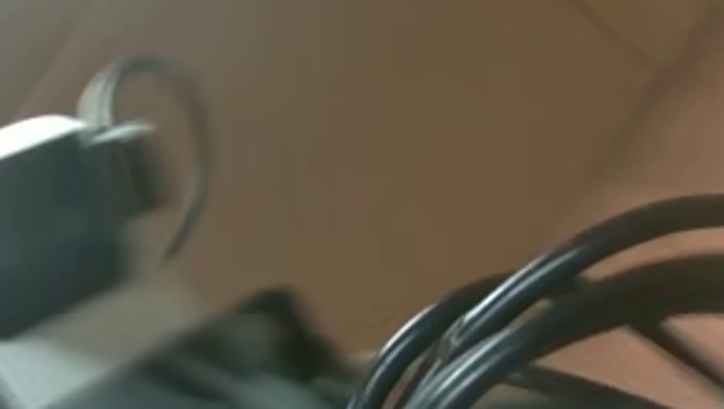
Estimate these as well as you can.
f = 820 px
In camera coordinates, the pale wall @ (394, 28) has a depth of 38 inches.
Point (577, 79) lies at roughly 38 inches from the camera.
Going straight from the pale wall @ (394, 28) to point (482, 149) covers 7 inches.
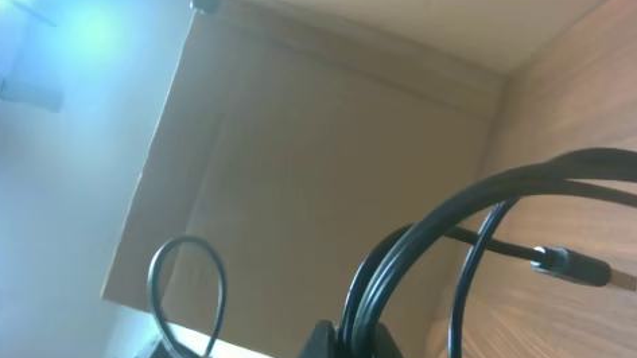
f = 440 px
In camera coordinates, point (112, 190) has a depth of 95 inches.
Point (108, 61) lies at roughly 96 inches from the camera.
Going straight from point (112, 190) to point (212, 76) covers 64 inches.
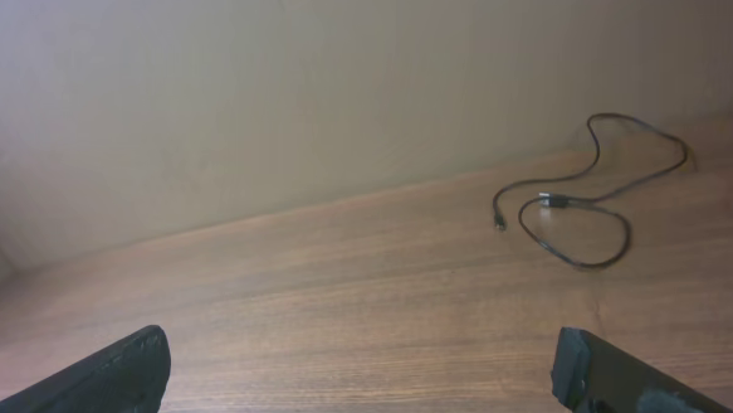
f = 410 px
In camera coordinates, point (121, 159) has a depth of 29 inches.
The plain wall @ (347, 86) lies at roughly 24 inches from the camera.
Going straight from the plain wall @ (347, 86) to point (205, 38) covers 9 inches.
